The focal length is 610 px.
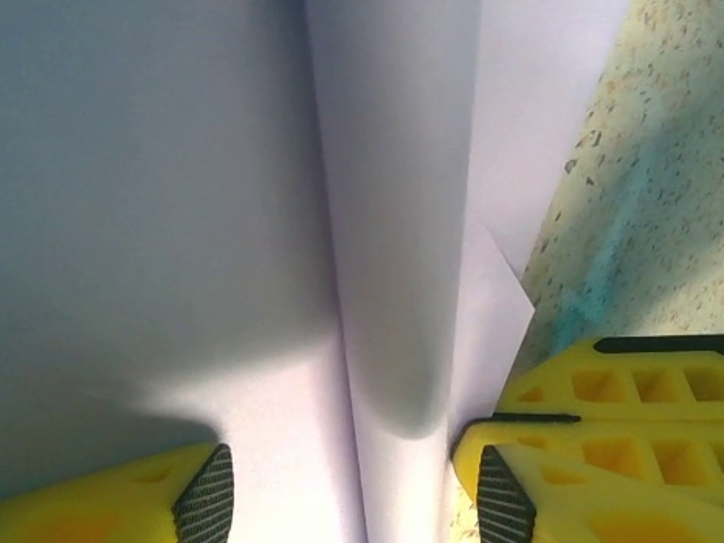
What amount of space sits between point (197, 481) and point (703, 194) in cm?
18.3

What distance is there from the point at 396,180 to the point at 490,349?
0.059 meters

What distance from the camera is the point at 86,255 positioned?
6.4 centimetres

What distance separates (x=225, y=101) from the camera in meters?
0.067

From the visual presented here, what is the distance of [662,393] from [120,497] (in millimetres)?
114

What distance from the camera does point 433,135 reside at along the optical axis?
7.4 centimetres

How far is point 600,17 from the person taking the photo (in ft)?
0.358

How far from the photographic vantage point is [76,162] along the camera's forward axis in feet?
0.194

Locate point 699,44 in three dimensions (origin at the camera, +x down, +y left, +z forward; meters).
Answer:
(-0.055, -0.081, 0.145)

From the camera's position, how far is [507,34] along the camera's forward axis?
0.094 m

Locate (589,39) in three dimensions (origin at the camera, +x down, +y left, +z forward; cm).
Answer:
(-4.3, -4.2, 11.0)

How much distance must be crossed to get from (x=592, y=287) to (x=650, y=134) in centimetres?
4.2

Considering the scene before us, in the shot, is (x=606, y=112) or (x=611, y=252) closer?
(x=606, y=112)

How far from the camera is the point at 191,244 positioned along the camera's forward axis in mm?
73

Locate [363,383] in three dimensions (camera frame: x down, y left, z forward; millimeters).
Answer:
(18, 0, 97)

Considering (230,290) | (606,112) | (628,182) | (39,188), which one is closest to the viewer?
(39,188)

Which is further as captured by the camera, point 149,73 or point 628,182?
point 628,182

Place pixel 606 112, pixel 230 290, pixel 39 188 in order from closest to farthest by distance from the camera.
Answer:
pixel 39 188, pixel 230 290, pixel 606 112

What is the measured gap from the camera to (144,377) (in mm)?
77

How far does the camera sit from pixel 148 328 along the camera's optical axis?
74mm

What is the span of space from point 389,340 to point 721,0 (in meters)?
0.123

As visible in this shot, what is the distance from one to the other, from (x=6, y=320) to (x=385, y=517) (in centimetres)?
8.3
